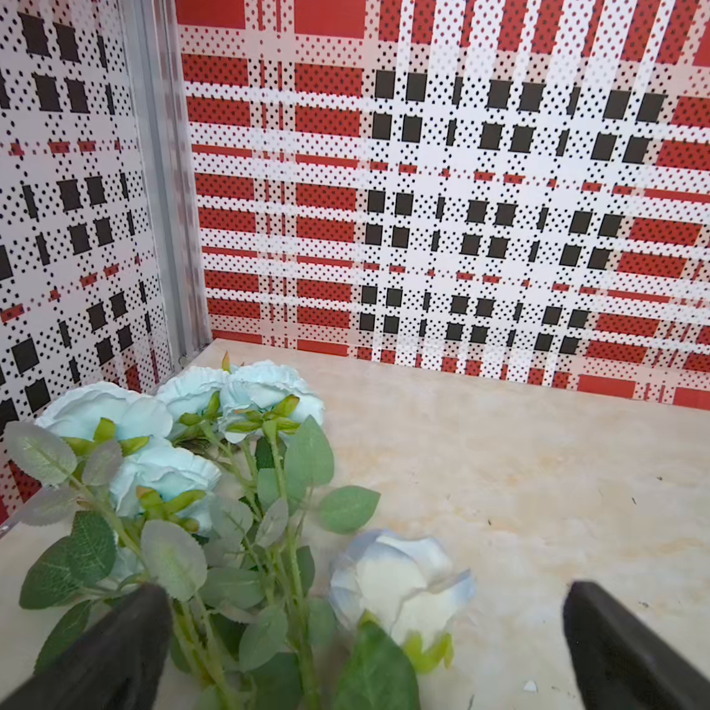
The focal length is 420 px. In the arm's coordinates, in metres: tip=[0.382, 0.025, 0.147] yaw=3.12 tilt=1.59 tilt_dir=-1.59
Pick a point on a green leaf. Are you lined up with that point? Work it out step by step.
Green leaf: at (377, 702)
Spot straight below the gripper: below the picture
Offset right in the picture ≈ 0.012 m
Offset up in the picture ≈ 0.035 m
Picture right, in the arm's axes = (cos(yaw), sin(yaw)) = (cos(3.12), sin(3.12)) = (-1.000, 0.022)
Picture up, in the arm's axes = (-sin(yaw), cos(yaw)) = (-0.022, -1.000)
Move = offset right · picture right + offset up · picture up = 0.012 · (-1.000, 0.022) + 0.035 · (-0.022, -1.000) = (-0.013, -0.035) m
Target = tip + move = (0.382, 0.025) + (-0.013, -0.035) = (0.369, -0.010) m
Distance to move = √((-0.013)² + (-0.035)²) = 0.037 m
Lined up (within 0.02 m)? 0.037 ≥ 0.02, so no
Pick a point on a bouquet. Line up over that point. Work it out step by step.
Bouquet: at (129, 458)
Spot straight below the gripper: below the picture
Offset right in the picture ≈ -0.141 m
Offset up in the picture ≈ 0.148 m
Picture right, in the arm's axes = (cos(yaw), sin(yaw)) = (cos(3.12), sin(3.12)) = (-1.000, 0.022)
Picture up, in the arm's axes = (-sin(yaw), cos(yaw)) = (-0.022, -1.000)
Move = offset right · picture right + offset up · picture up = -0.141 · (-1.000, 0.022) + 0.148 · (-0.022, -1.000) = (0.138, -0.151) m
Target = tip + move = (0.382, 0.025) + (0.138, -0.151) = (0.520, -0.126) m
Distance to move = √(0.138² + (-0.151)²) = 0.205 m
Lined up already (within 0.02 m)? 0.205 ≥ 0.02, so no
